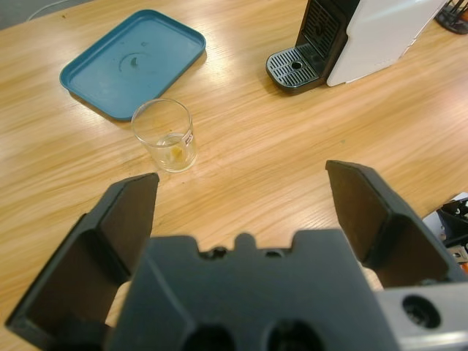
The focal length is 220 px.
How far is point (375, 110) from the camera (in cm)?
39.9
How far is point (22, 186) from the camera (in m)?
0.315
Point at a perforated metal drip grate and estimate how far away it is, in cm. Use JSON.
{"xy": [288, 67], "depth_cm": 38.9}
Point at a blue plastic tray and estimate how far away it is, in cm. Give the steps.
Position in the image: (139, 58)
Edges: (87, 101), (183, 24)
Apparent span = sqrt((183 - 87)^2 + (101 - 24)^2) = 123 px
Actual span ≈ 23.9 cm
Distance from the camera = focal length * actual span / apparent span = 220 * 23.9 / 123 = 42.7 cm
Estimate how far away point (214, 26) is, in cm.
44.5
